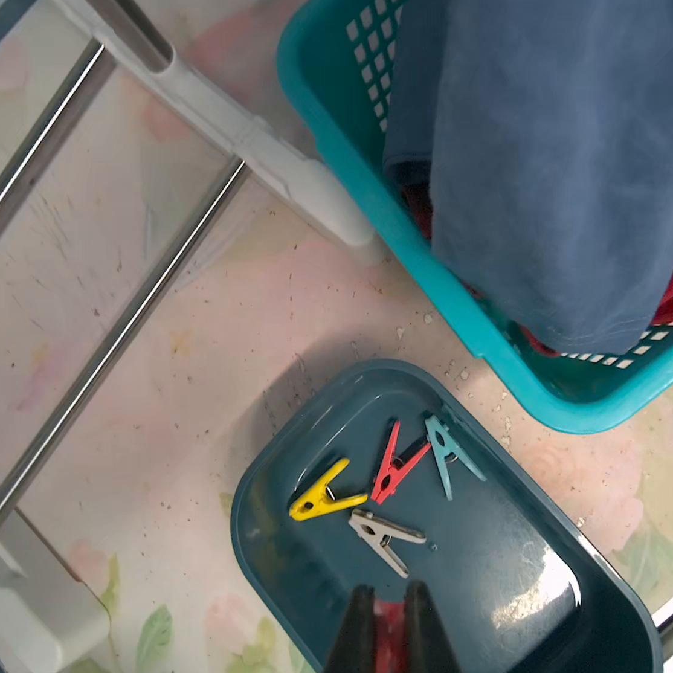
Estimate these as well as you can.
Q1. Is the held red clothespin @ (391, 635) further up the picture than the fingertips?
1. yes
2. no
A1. 2

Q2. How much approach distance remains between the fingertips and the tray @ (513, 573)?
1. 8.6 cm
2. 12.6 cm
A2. 2

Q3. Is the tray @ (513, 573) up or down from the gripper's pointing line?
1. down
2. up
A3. 1

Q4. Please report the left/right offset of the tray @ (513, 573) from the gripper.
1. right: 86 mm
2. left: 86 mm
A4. 1

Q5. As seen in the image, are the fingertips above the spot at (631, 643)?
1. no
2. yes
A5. 2

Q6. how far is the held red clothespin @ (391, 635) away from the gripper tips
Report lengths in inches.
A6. 0.5 in

